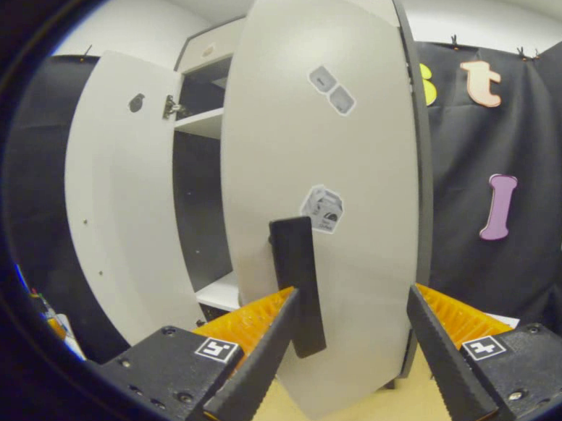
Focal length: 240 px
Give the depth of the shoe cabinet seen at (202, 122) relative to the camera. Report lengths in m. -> Roughly 0.444 m from the viewpoint.
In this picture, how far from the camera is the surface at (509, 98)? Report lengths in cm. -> Roughly 47.5 cm from the viewpoint.
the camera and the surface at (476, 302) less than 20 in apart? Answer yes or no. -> No
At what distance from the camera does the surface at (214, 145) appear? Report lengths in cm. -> Depth: 60.0 cm.
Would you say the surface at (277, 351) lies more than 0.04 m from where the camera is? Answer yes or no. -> Yes
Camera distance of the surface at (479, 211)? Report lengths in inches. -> Its depth is about 25.1 in.
